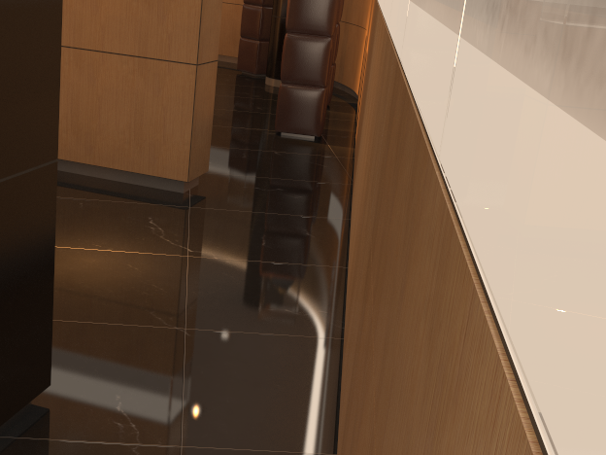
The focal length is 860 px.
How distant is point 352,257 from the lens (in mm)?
4241

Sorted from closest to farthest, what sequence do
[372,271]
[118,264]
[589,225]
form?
1. [589,225]
2. [372,271]
3. [118,264]

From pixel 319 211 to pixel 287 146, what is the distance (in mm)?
2149

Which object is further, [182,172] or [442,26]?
[182,172]

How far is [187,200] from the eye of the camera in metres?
6.02

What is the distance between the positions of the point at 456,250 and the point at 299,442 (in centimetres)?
249

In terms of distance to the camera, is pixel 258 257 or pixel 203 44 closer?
pixel 258 257

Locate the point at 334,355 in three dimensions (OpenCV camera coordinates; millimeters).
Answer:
(141, 576, 3902)

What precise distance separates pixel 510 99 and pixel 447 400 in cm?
26

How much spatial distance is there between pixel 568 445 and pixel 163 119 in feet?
19.0

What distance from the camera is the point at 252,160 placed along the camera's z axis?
7.41 metres

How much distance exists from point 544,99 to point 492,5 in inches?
11.4

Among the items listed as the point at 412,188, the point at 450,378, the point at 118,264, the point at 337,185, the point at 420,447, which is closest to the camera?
the point at 450,378

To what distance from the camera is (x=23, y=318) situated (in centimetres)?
293

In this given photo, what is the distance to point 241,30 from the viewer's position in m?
12.7

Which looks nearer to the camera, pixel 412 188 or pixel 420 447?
pixel 420 447

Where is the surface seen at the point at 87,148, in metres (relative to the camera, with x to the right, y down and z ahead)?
(-1.58, -0.58, 6.23)

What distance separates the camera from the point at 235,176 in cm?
683

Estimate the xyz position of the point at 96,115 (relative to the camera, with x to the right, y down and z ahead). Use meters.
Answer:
(-1.49, -0.81, 6.14)

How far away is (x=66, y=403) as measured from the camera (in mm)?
3207

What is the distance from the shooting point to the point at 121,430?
308 centimetres

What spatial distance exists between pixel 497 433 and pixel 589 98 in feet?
0.69

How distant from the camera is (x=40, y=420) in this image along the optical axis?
3.07m
